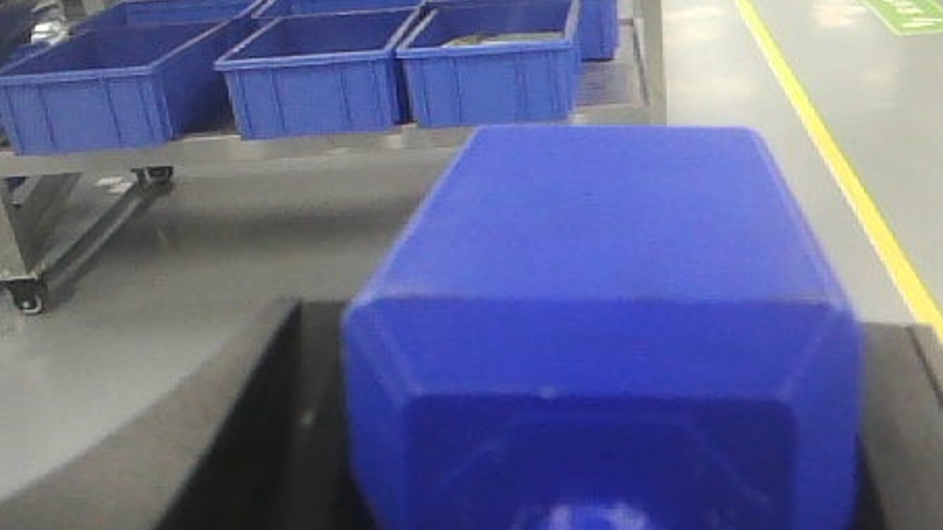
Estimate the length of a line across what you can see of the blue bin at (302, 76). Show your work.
Actual size ≈ 33.5 cm
Opposite edges: (226, 82), (396, 69)
Size in pixels = sqrt((396 - 226)^2 + (82 - 69)^2) = 170 px
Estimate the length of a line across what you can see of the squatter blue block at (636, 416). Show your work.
Actual size ≈ 4.1 cm
Opposite edges: (352, 416), (858, 416)
Size in pixels = 858 - 352 = 506 px
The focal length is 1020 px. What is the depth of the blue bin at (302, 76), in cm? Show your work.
Depth = focal length * actual size / size in pixels = 1020 * 33.5 / 170 = 201.0 cm
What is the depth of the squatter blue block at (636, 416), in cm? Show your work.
Depth = focal length * actual size / size in pixels = 1020 * 4.1 / 506 = 8.3 cm
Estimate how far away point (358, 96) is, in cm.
203.9
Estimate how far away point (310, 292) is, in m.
2.275
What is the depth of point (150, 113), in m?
2.089
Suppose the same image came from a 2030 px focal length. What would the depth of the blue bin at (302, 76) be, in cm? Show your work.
Depth = focal length * actual size / size in pixels = 2030 * 33.5 / 170 = 400.0 cm
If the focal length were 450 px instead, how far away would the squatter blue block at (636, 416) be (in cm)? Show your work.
Depth = focal length * actual size / size in pixels = 450 * 4.1 / 506 = 3.6 cm
